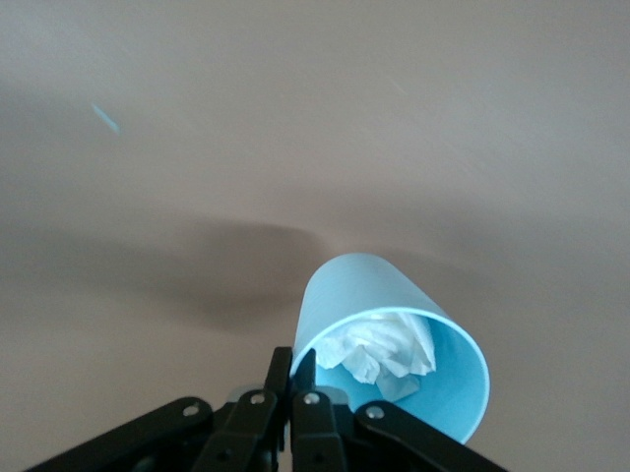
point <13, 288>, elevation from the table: 0.0 cm
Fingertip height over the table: 10.9 cm
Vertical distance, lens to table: 25.1 cm
